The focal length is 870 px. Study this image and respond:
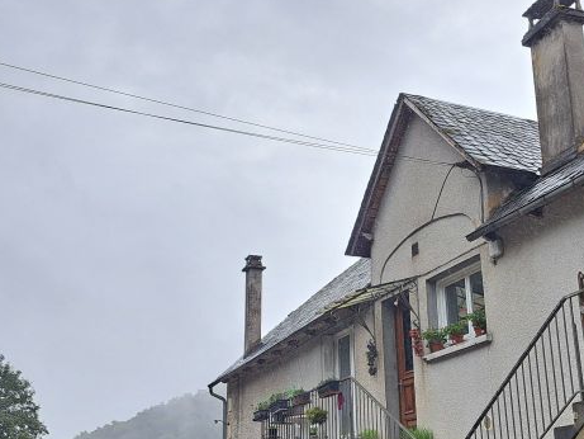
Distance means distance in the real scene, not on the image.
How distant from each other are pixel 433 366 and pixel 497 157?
315 cm

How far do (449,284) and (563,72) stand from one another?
3.50 metres

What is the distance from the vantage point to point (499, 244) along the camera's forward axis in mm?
11109

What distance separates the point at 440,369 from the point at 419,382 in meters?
0.61

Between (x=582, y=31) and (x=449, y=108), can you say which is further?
(x=449, y=108)

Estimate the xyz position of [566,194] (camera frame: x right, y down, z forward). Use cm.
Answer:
(318, -28, 996)

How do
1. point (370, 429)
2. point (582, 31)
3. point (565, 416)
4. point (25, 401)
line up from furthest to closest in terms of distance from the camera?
1. point (25, 401)
2. point (370, 429)
3. point (582, 31)
4. point (565, 416)

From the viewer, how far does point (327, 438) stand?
47.8 feet

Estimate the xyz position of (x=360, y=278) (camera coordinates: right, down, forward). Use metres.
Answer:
(1.48, 1.27, 18.67)

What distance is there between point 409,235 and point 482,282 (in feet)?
5.89

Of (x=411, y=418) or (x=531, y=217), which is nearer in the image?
(x=531, y=217)

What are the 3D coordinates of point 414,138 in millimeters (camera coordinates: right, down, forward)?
(1938, -1264, 13630)

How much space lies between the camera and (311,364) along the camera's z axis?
17645mm

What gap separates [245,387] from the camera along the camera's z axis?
71.5 ft

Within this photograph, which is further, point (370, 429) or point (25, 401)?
point (25, 401)

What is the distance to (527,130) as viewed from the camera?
45.8 feet

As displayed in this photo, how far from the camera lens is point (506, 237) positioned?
11068 mm

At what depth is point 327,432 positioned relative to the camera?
14.7 meters

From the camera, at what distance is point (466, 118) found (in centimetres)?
1344

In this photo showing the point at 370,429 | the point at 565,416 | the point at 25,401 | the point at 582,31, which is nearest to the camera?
the point at 565,416

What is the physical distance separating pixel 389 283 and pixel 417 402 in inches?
74.0

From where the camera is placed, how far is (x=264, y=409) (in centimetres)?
1715

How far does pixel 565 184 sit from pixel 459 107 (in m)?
4.99
